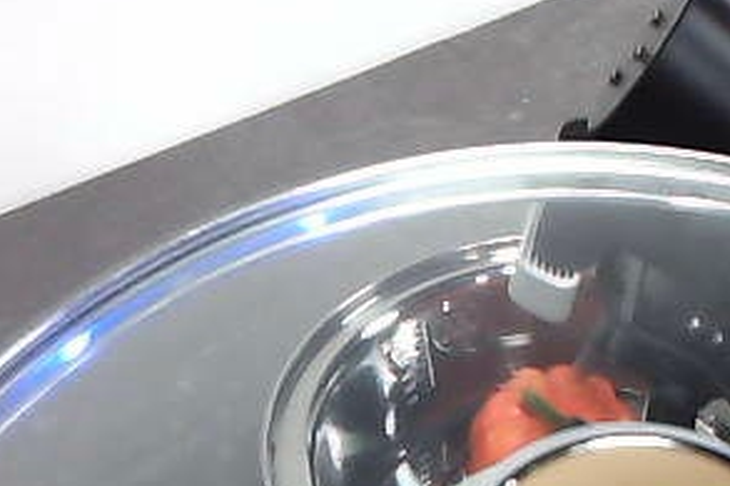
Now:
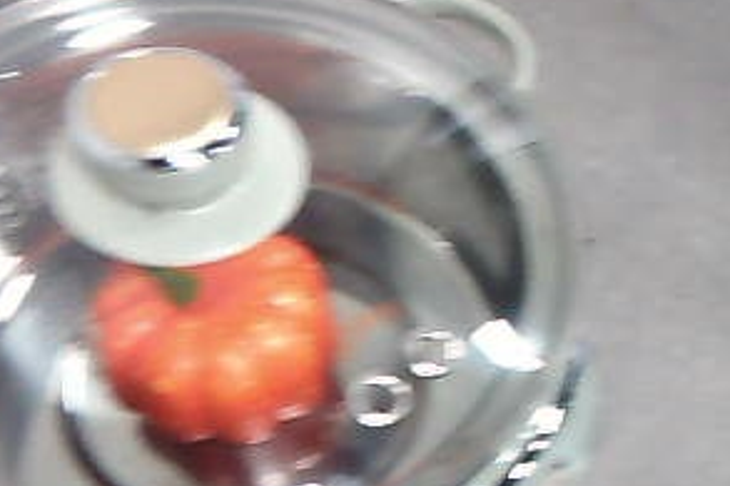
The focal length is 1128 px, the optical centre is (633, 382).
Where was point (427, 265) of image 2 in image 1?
hidden
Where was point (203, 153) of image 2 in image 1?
hidden
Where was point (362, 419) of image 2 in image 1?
out of view
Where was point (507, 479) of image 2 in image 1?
out of view
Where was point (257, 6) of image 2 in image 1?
hidden
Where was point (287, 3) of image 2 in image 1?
hidden
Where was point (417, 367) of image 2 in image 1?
out of view
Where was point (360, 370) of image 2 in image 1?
out of view
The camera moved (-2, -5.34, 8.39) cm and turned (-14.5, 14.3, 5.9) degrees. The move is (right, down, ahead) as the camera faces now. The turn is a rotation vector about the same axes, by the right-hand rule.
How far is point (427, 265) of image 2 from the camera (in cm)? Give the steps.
Match in image 1: hidden, so can't triangulate
Estimated depth: about 47.2 cm
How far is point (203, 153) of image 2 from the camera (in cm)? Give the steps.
Match in image 1: hidden, so can't triangulate
Estimated depth: about 31.3 cm
